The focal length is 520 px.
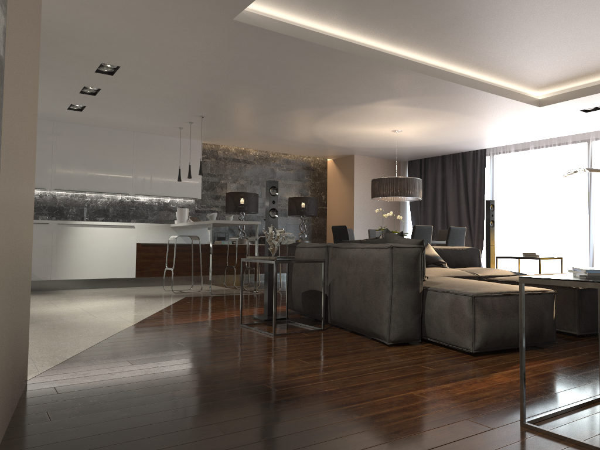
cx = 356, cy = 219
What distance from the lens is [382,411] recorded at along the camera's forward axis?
6.93ft

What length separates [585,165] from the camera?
8660mm

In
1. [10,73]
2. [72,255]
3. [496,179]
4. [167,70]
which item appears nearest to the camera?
[10,73]

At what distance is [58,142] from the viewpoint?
25.4 feet

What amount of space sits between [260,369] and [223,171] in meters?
7.36

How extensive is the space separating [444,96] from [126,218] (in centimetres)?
562

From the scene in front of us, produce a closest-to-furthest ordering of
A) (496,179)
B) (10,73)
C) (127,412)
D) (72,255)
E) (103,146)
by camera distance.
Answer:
(10,73), (127,412), (72,255), (103,146), (496,179)

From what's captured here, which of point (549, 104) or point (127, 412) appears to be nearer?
point (127, 412)

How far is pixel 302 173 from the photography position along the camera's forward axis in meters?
10.7

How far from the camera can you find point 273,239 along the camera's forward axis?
4305 millimetres

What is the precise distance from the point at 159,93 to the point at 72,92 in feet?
3.42

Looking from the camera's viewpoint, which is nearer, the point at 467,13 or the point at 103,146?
the point at 467,13

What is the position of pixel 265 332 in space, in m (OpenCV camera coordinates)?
(-0.70, 0.86, 3.92)

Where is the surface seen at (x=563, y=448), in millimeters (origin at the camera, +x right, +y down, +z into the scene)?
(694, 768, 1732)

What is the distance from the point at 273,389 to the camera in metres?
2.41

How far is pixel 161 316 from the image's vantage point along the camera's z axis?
4.80 metres

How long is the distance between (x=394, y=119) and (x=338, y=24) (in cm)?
286

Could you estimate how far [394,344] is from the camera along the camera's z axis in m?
3.55

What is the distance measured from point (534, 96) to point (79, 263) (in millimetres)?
6858

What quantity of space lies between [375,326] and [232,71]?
3292 mm

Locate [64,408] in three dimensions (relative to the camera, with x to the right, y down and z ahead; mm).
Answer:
(-1195, 772, 2108)

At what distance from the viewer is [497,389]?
7.99 ft

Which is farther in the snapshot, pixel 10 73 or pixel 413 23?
pixel 413 23
